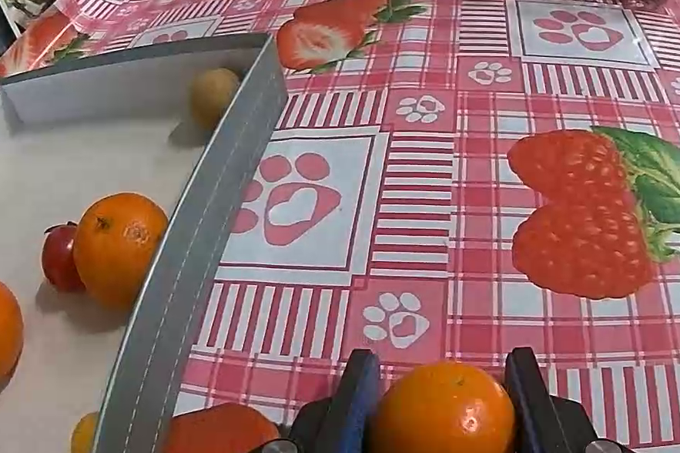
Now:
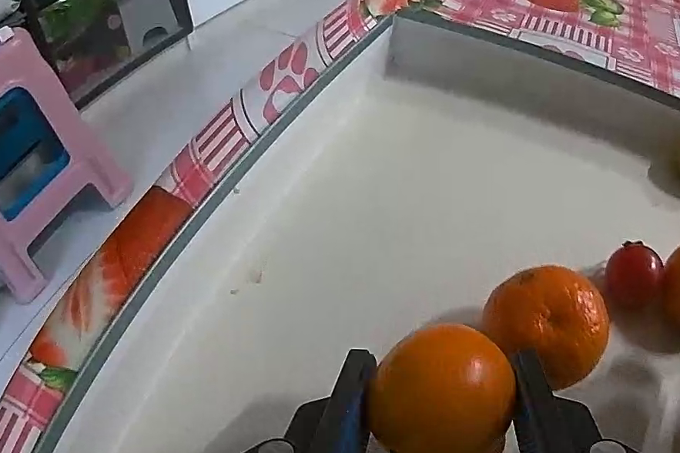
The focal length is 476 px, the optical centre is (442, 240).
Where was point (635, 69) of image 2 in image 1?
[240, 18]
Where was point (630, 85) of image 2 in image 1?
[138, 55]
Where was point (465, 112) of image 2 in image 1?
[46, 145]
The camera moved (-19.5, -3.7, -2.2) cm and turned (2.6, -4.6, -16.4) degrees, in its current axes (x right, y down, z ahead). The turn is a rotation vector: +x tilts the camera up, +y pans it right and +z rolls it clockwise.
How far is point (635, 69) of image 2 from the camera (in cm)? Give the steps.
In image 1: (240, 18)
Lens distortion: too large to triangulate
Depth ≈ 29.3 cm
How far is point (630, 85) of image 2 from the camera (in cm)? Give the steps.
In image 1: (138, 55)
Lens distortion: too large to triangulate
Depth ≈ 21.8 cm
